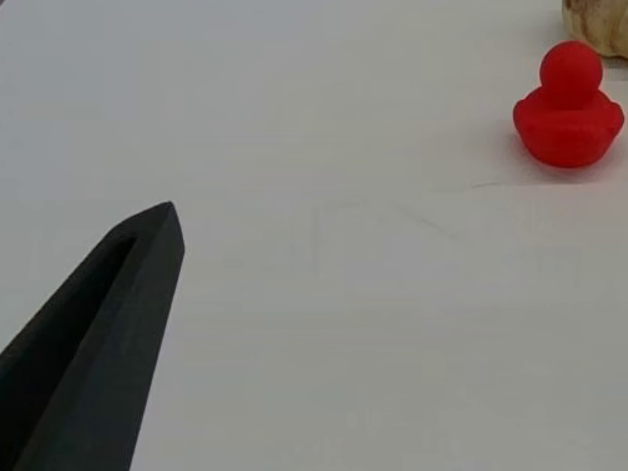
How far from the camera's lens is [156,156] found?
36.7 cm

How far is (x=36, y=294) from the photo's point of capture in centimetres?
30.6

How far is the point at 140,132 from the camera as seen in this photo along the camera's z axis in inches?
15.13

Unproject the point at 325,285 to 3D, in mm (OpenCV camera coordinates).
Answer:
(5, 18, 290)

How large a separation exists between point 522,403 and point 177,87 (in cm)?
25.2

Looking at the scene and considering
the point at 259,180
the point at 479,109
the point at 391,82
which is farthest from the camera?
the point at 391,82

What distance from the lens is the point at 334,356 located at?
26.2 centimetres

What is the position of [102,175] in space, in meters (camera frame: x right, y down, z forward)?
(-0.088, -0.026, 0.361)

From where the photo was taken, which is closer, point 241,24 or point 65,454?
point 65,454

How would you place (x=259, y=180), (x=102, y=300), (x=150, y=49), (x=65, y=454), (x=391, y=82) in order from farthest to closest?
(x=150, y=49) → (x=391, y=82) → (x=259, y=180) → (x=102, y=300) → (x=65, y=454)

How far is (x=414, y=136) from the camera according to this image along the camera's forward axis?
0.358 m

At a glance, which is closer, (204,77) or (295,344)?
(295,344)

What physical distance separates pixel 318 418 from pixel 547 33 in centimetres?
27.4

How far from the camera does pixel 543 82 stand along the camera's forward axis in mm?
328

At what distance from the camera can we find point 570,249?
28.8 cm

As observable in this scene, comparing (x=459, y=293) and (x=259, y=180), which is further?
(x=259, y=180)

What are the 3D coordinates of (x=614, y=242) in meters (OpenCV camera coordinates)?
(0.113, 0.002, 0.289)

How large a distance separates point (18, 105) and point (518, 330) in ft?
0.914

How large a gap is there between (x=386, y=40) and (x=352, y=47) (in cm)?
1.9

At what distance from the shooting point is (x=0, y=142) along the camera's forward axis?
0.391 meters

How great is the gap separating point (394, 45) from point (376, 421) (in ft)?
0.805

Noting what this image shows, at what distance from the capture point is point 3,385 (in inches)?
3.53

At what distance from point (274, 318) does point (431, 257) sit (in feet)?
0.203
